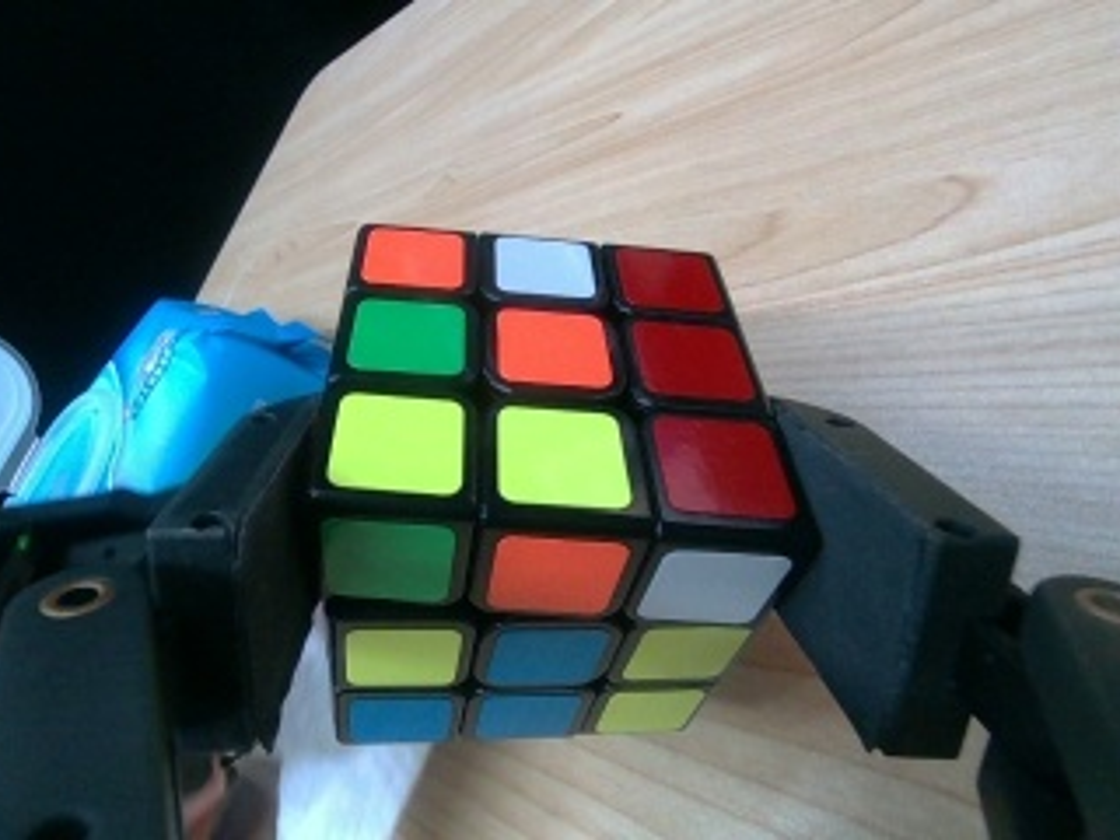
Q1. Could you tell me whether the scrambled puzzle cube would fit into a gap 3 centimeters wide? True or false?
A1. False

